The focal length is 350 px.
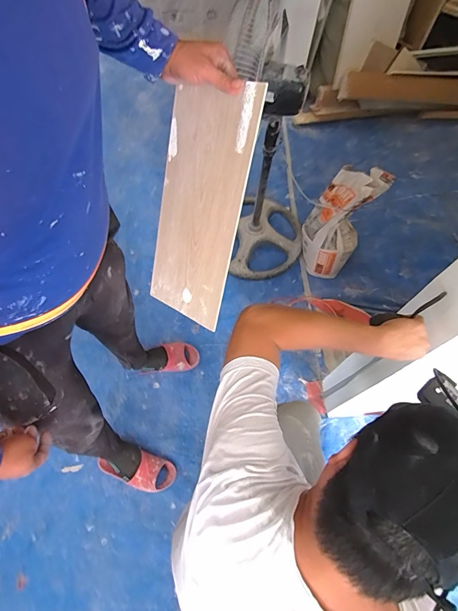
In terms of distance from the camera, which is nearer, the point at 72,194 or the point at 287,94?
the point at 72,194

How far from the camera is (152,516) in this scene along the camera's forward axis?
1.165 meters

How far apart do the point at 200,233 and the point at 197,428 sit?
2.978 ft

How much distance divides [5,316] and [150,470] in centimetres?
98.9

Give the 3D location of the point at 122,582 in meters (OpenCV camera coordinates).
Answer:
(-0.330, 0.860, 1.081)

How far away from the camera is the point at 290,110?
106.8 cm

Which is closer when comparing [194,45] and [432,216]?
[194,45]

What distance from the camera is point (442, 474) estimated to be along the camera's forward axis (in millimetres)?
349

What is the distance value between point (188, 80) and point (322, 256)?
1120mm

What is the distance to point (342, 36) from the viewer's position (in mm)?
1865

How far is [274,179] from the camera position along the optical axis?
1923 millimetres

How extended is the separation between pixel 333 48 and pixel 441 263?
1.328 meters

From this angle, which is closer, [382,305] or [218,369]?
[218,369]

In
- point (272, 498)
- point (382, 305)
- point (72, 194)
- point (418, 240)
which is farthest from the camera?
point (418, 240)

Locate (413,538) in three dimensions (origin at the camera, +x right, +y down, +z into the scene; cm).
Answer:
(18.3, 23.1, 34.6)

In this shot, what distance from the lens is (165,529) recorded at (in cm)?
114.9

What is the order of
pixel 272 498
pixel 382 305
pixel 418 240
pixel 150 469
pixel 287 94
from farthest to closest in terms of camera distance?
pixel 418 240
pixel 382 305
pixel 150 469
pixel 287 94
pixel 272 498

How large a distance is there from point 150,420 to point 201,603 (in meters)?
0.773

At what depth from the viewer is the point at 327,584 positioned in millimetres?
432

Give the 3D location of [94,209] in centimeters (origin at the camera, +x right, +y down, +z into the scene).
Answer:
(-14.2, -10.2, 36.9)

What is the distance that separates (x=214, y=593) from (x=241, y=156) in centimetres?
65.8

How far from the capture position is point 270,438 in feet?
1.740

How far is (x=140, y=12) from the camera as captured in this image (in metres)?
0.465
